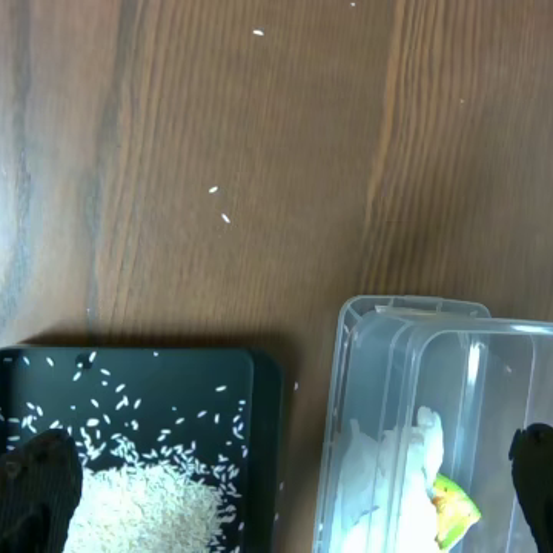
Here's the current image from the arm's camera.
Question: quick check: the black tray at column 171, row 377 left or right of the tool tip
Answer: Left

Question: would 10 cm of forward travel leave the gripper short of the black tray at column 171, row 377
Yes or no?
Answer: Yes

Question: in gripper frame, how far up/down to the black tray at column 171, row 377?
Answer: Down by 14.3 cm

